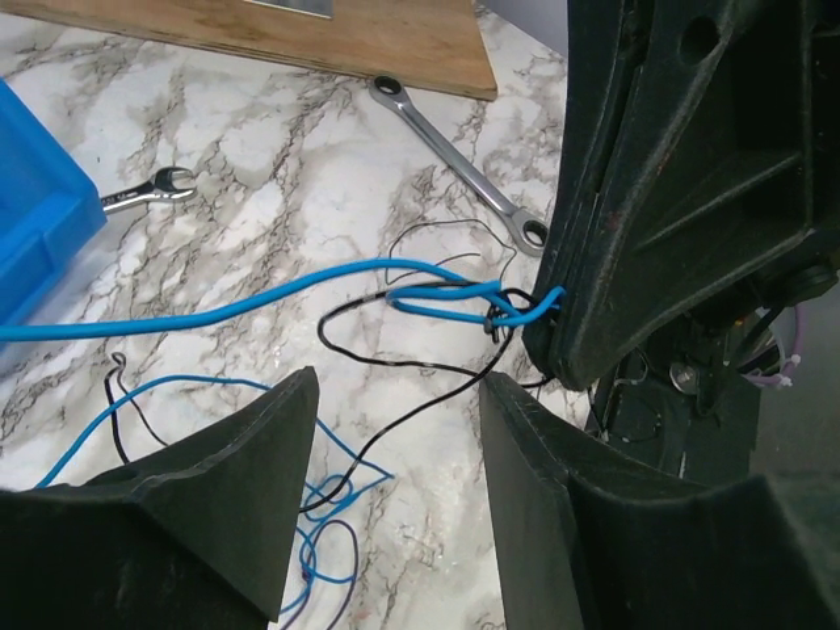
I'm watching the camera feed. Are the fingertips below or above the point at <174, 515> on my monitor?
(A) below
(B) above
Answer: (B) above
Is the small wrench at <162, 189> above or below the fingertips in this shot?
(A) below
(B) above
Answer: (B) above
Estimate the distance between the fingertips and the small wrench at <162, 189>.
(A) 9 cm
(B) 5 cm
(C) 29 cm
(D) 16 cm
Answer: (C) 29 cm
